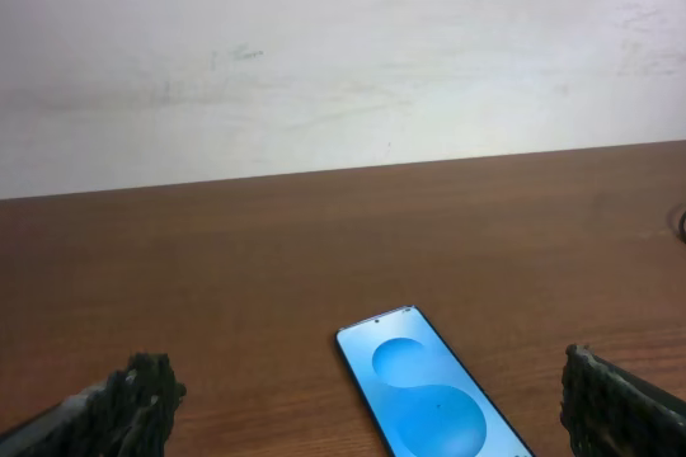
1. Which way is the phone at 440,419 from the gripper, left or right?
right
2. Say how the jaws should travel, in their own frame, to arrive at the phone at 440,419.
right 0.044 m, down 0.153 m, forward 0.112 m
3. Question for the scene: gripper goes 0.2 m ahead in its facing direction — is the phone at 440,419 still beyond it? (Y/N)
N
